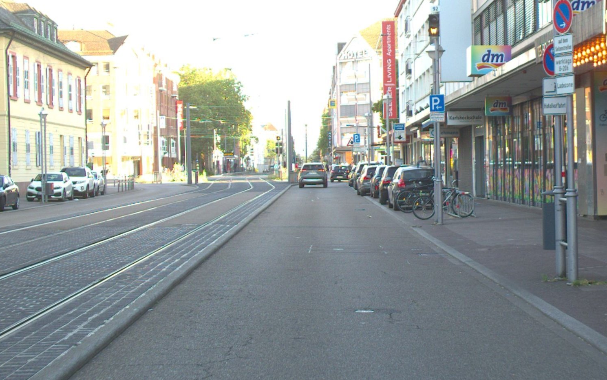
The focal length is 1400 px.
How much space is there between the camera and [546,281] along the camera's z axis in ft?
57.4

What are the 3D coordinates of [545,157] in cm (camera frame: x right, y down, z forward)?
(715, -94, 4108)

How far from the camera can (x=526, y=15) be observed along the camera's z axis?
44.2 m

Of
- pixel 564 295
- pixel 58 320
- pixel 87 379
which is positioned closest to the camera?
pixel 87 379

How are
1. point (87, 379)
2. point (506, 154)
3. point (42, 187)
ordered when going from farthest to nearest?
point (42, 187), point (506, 154), point (87, 379)

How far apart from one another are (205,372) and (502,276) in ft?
29.5

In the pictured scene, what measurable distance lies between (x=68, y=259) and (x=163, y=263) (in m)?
2.04

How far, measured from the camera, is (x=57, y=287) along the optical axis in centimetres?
1659

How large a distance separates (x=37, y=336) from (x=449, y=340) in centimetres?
352

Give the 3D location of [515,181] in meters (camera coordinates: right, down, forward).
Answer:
(7.24, -0.30, 47.66)

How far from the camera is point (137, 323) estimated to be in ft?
42.5

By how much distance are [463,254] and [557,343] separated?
469 inches

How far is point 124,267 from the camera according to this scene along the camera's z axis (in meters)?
19.5

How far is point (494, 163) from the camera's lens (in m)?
56.0

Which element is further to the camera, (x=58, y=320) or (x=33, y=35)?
(x=33, y=35)

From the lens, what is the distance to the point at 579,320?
43.7 feet

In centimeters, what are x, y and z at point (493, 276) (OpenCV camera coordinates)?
(261, 117, 1915)

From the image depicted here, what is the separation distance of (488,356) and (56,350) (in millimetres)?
3384

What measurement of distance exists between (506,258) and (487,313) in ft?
26.3

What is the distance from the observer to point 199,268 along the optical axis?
63.0 feet

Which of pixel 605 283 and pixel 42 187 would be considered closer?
pixel 605 283

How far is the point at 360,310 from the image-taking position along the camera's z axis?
1441 centimetres

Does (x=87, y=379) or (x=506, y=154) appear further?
(x=506, y=154)
